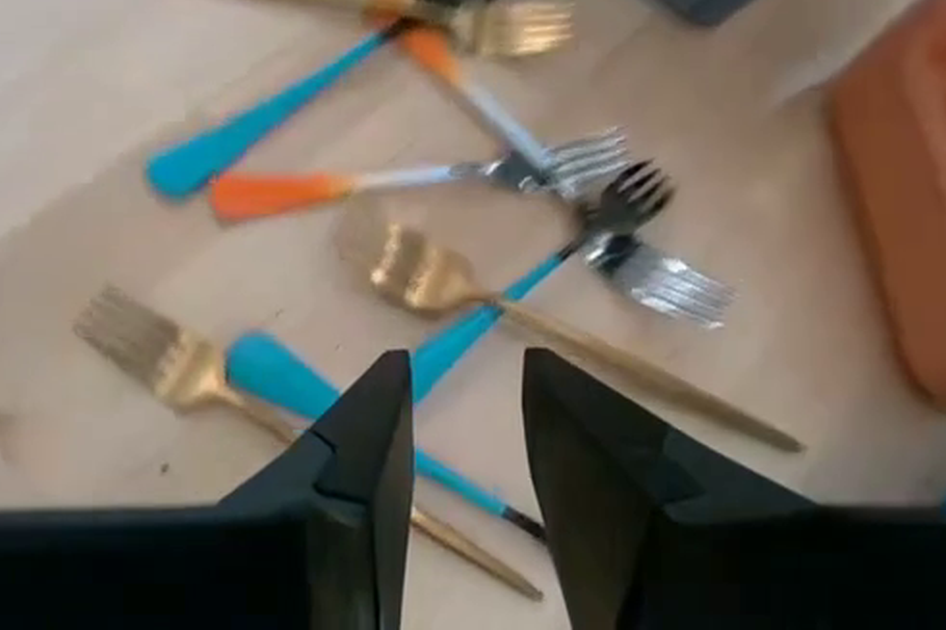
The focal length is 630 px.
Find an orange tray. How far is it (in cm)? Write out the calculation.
Location: (908, 118)
Edges: (923, 0), (923, 386)
Apparent size = 386 - 0 = 386 px
Physical size: about 16.5 cm
Distance from the camera = focal length * physical size / apparent size = 630 * 16.5 / 386 = 26.9 cm
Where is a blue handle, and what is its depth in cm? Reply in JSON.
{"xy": [201, 158], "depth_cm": 24.1}
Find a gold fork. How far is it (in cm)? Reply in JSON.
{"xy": [158, 351], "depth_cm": 22.0}
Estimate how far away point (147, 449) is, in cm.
21.2
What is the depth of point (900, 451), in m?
0.275
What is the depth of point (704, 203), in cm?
28.9
